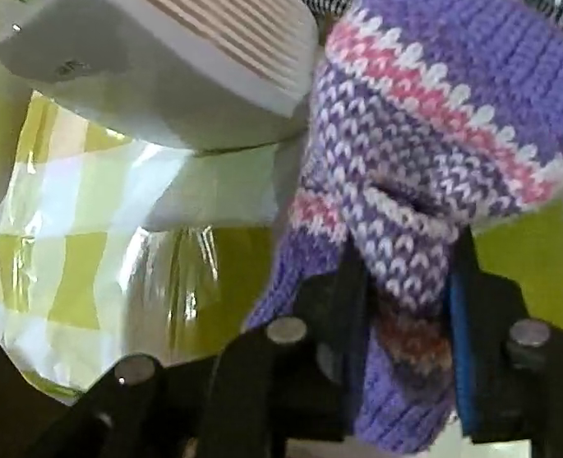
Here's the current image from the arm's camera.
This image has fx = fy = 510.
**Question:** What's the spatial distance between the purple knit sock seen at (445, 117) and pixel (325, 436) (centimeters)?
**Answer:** 6.7

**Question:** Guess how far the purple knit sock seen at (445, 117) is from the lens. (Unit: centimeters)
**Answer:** 9.9

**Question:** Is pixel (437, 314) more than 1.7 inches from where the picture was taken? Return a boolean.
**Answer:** true

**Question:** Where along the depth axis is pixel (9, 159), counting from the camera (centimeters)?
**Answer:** 37.9

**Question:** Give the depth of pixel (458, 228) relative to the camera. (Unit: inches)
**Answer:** 4.1

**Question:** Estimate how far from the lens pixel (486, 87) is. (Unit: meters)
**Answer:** 0.096

